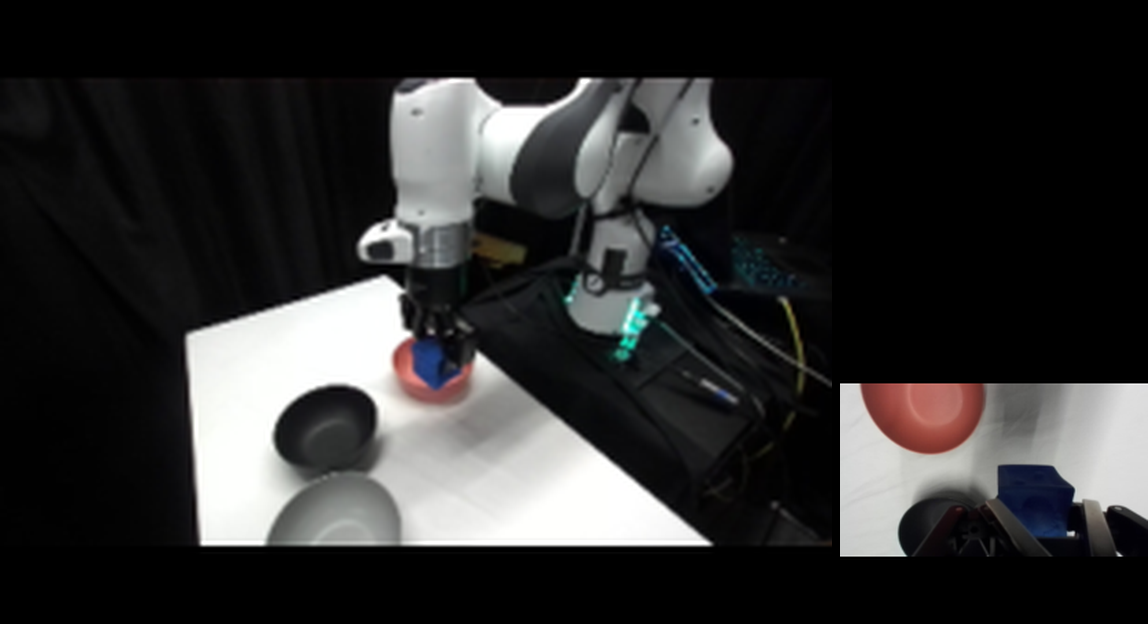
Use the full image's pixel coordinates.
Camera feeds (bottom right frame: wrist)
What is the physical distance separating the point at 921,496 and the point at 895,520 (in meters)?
0.085

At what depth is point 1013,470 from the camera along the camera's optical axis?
14.2 centimetres

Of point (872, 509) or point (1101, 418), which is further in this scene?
point (872, 509)

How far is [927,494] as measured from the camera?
0.345 metres

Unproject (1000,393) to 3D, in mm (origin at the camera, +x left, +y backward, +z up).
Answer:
(-10, -290, 137)

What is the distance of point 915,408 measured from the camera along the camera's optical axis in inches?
11.41

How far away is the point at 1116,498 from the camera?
1.167 ft

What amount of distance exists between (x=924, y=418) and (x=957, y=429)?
6.5 centimetres

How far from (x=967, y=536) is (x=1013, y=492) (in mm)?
43

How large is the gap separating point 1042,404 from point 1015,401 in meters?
0.050

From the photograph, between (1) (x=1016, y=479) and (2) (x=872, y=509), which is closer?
(1) (x=1016, y=479)

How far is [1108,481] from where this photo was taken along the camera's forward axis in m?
0.344

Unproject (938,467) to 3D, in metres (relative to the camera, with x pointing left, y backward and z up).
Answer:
(0.111, -0.328, 0.008)

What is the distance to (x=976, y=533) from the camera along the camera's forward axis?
0.104 metres

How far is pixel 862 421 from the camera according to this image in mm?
299

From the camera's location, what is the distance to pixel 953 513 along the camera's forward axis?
104 millimetres

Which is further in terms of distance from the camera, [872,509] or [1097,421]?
[872,509]
